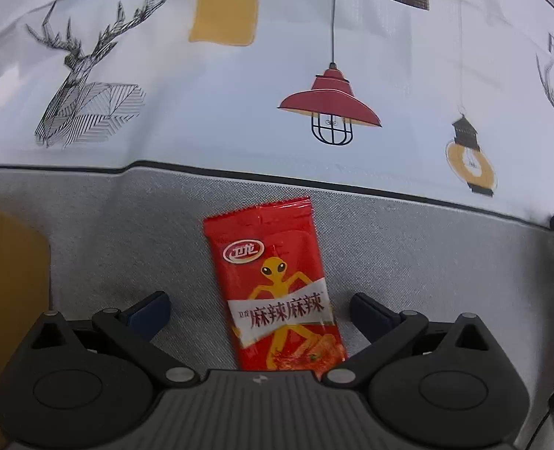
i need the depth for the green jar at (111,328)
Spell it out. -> No green jar visible.
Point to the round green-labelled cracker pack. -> Round green-labelled cracker pack not found.
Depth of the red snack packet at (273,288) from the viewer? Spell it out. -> Fourteen centimetres.
